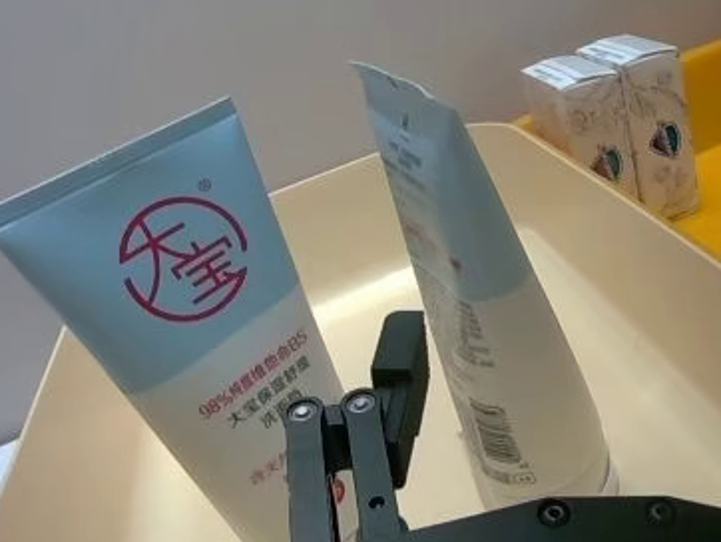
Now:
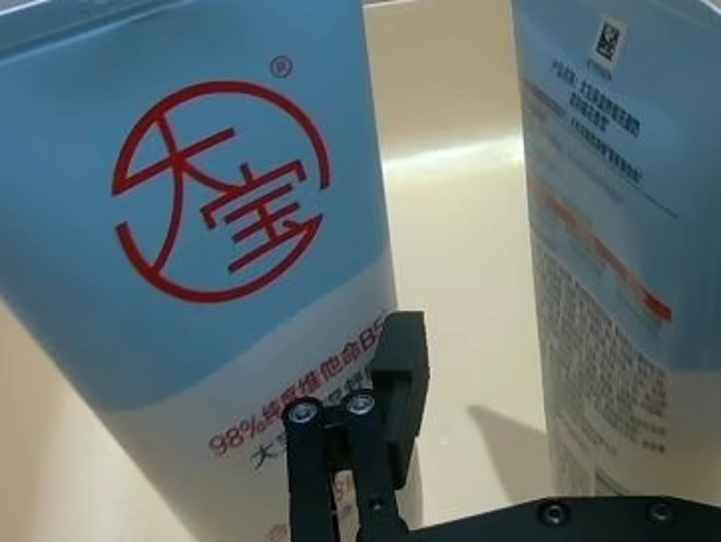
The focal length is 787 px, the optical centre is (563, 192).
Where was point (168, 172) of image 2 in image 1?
[149, 249]
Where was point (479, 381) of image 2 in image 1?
[434, 415]
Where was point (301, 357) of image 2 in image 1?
[249, 355]
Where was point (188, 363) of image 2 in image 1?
[177, 359]
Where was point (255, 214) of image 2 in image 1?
[204, 269]
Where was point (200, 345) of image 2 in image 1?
[182, 348]
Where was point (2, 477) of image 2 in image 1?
[97, 529]
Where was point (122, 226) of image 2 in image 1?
[127, 280]
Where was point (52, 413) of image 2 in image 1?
[129, 498]
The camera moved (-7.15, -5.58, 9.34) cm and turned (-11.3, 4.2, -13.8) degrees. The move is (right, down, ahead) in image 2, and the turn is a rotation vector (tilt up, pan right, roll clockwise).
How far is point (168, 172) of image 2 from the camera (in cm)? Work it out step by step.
In image 1: (149, 249)
Lens distortion: small
With the camera's turn undone = (149, 249) rotated by (11.3, -4.2, 13.8) degrees = (82, -21)
Shift in y = -21 - 172 = -193 px
Pixels from centre = -21 - 192 = -213 px
Depth = (focal length * move down - pixels from centre * move ahead) / shift = (787 * (-5.58) - (-213) * 9.34) / (-193) = (-4391.46 - (-1989.42)) / (-193) = -2402.04 / (-193) = 12.4 cm
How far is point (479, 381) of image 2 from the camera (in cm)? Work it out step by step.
In image 1: (434, 415)
Lens distortion: small
With the camera's turn undone = (434, 415) rotated by (11.3, -4.2, 13.8) degrees = (349, 215)
Shift in y = 215 - 381 = -166 px
Pixels from centre = 215 - 192 = 23 px
Depth = (focal length * move down - pixels from centre * move ahead) / shift = (787 * (-5.58) - 23 * 9.34) / (-166) = (-4391.46 - 214.82) / (-166) = -4606.28 / (-166) = 27.7 cm
